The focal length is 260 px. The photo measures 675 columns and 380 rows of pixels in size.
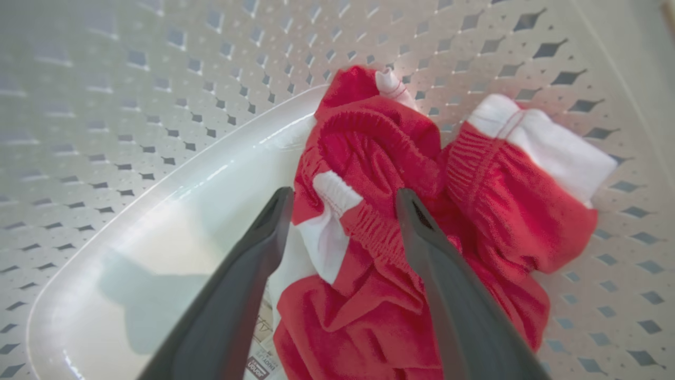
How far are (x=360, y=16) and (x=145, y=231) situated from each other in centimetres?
15.7

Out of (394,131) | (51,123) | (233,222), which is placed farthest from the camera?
(233,222)

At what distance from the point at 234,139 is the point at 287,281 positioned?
0.085 meters

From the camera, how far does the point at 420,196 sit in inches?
4.73

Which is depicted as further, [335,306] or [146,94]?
[335,306]

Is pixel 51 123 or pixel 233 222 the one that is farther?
pixel 233 222

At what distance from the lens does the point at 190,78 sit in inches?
3.33

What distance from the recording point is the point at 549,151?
0.089 m

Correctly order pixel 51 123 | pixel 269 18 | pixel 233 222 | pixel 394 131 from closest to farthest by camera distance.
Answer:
pixel 51 123 < pixel 269 18 < pixel 394 131 < pixel 233 222

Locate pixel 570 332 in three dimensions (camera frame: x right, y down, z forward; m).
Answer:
(0.121, 0.078, 0.128)

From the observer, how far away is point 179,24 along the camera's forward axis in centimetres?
6.5

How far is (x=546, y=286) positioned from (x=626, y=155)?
0.294 feet

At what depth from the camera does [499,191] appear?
0.314ft

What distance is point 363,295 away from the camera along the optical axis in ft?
0.421

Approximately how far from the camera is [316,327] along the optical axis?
5.25 inches

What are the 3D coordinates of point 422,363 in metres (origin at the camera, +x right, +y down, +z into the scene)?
(0.041, 0.087, 0.122)

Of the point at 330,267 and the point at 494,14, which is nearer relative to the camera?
the point at 494,14

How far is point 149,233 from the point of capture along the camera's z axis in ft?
0.476

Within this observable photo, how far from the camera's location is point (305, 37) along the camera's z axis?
10.3 centimetres

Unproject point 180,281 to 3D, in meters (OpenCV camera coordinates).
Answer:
(-0.092, 0.058, 0.150)

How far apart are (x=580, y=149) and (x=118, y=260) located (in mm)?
222

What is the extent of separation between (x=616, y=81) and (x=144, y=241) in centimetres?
22.2
